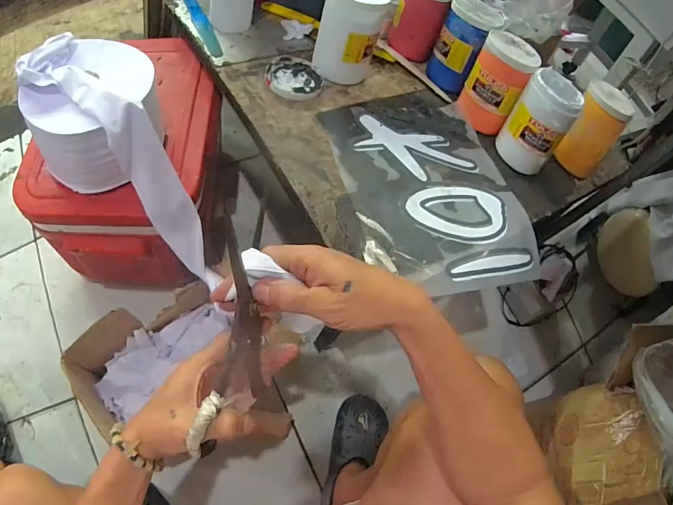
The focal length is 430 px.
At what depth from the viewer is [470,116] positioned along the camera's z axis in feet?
2.294

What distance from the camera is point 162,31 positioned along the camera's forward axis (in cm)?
109.8

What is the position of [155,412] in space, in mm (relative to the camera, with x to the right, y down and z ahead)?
(-146, 131, 312)

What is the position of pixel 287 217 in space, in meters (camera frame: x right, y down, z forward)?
(-0.112, -0.080, 0.988)

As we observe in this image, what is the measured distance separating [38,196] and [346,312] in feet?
1.770

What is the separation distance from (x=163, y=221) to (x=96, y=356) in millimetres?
245

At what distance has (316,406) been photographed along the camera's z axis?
31.73 inches

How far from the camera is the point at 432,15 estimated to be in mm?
694

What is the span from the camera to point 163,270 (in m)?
0.739

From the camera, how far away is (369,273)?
0.333 metres

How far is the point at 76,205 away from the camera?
554mm

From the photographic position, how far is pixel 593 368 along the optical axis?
0.976m

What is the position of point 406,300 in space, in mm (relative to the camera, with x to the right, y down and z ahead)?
(55, 36, 331)

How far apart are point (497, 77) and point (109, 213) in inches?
24.84

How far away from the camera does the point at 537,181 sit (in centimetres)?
68.5

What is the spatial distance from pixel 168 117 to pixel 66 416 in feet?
2.036
